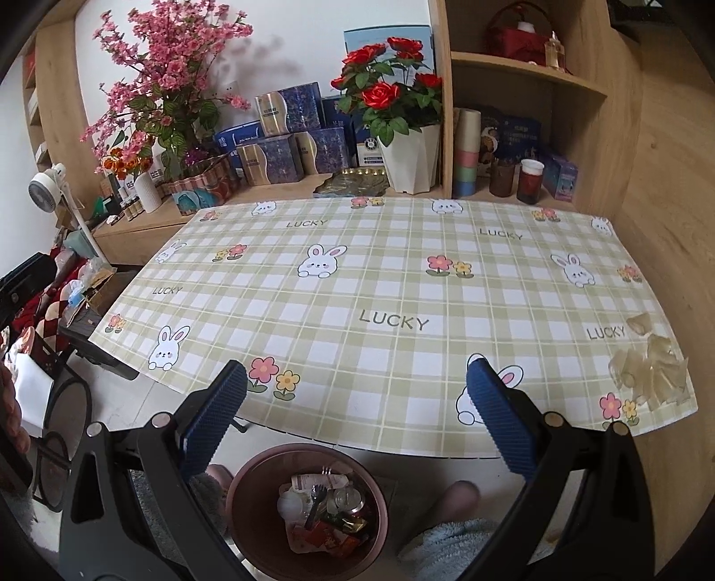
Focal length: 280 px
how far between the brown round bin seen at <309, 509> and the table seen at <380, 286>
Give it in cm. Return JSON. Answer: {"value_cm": 44.1}
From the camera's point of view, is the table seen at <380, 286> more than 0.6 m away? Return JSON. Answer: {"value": false}
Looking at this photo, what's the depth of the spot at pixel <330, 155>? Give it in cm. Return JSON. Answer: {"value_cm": 84.7}
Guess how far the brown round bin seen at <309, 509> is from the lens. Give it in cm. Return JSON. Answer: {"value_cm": 38.7}
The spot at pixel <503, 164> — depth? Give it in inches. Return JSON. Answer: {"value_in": 24.4}
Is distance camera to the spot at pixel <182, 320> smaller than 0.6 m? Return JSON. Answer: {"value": true}
